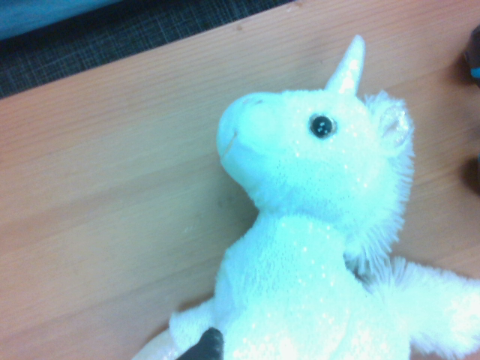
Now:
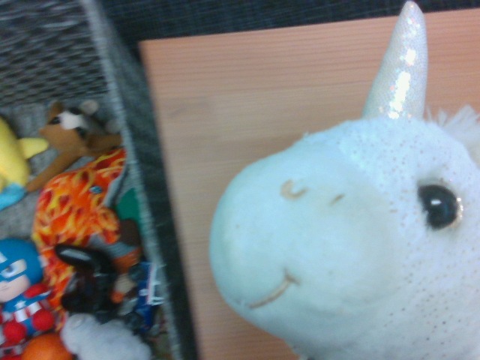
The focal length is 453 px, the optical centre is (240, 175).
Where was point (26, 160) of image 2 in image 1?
out of view
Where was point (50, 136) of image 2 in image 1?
out of view
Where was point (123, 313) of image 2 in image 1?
out of view
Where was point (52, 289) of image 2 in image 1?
out of view
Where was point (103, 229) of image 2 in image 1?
out of view
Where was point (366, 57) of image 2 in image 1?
[45, 122]
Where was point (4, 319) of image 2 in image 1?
out of view
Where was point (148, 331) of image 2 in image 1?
out of view
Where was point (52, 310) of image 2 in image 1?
out of view
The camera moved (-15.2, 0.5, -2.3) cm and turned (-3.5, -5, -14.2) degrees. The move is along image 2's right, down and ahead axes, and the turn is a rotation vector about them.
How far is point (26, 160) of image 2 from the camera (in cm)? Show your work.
Same point in image 1: out of view, so can't triangulate
Depth ≈ 81.4 cm
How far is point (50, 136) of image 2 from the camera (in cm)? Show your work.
Same point in image 1: out of view, so can't triangulate
Depth ≈ 62.1 cm
